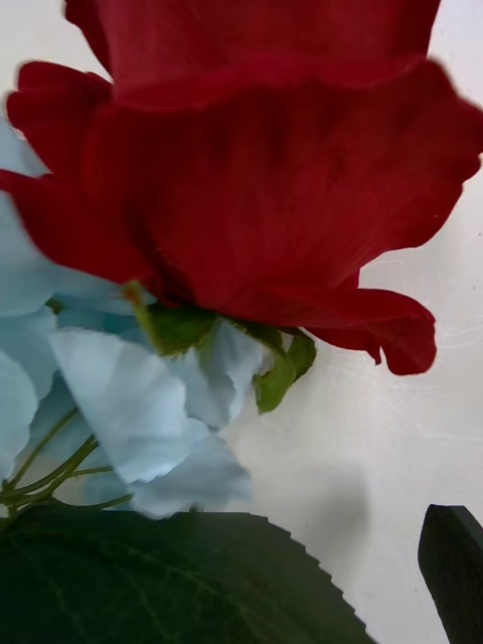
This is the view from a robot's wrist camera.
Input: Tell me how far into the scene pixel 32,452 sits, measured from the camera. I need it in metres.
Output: 0.118 metres
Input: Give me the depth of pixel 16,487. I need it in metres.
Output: 0.119 metres
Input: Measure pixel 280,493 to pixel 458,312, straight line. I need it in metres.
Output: 0.081 metres
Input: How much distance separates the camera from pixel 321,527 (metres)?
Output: 0.126 metres
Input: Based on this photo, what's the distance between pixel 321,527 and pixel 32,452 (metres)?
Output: 0.093 metres
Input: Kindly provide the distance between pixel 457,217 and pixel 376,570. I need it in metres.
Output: 0.117 metres
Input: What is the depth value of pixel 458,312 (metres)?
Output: 0.125 metres
